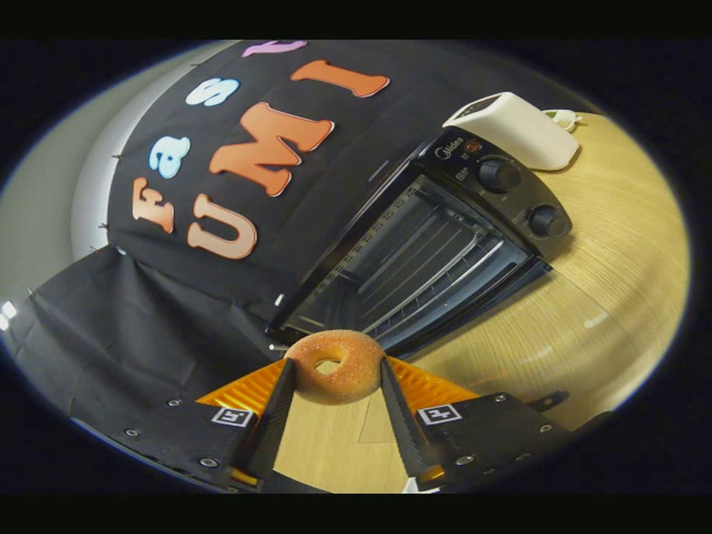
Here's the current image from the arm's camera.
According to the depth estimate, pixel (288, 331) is 31.2 cm from the camera.
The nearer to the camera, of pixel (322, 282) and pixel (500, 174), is pixel (500, 174).
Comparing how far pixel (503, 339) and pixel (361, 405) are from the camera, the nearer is pixel (503, 339).
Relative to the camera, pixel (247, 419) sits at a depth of 6.4 cm.
